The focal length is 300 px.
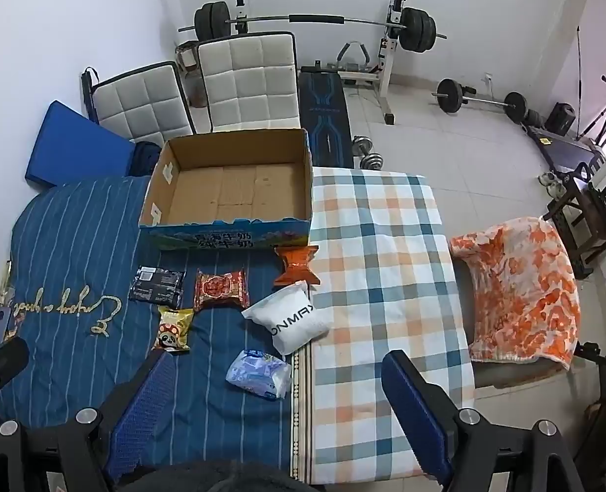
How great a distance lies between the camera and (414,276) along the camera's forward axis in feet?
1.953

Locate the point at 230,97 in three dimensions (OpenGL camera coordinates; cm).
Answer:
(-29.8, 64.9, -118.2)

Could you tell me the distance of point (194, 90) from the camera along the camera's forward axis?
78.66 inches

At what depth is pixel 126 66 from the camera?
113.6 cm

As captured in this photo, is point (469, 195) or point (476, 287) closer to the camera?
point (476, 287)

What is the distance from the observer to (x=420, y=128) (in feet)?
6.438

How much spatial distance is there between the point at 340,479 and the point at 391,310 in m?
0.327

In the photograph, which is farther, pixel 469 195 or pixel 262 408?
pixel 469 195

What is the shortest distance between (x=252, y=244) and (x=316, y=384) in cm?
29.6

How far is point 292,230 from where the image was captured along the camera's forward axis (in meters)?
0.560

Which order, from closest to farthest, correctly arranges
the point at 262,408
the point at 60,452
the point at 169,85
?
the point at 60,452
the point at 262,408
the point at 169,85

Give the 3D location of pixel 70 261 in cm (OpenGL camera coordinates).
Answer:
(-56.7, -2.7, -58.8)

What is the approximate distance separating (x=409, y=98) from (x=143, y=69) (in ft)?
6.531

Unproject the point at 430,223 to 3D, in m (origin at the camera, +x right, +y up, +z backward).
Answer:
(0.297, 0.057, -0.668)

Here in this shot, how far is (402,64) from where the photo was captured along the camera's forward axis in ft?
6.857

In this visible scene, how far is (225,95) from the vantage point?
1.168 meters

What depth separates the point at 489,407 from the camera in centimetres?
104.7

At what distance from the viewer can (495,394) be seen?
1076mm

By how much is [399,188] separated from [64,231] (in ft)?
2.829

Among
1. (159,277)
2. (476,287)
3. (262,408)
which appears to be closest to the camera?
(262,408)

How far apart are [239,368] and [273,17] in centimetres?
198.0

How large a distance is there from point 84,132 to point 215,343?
895mm

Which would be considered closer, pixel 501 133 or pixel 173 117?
pixel 173 117
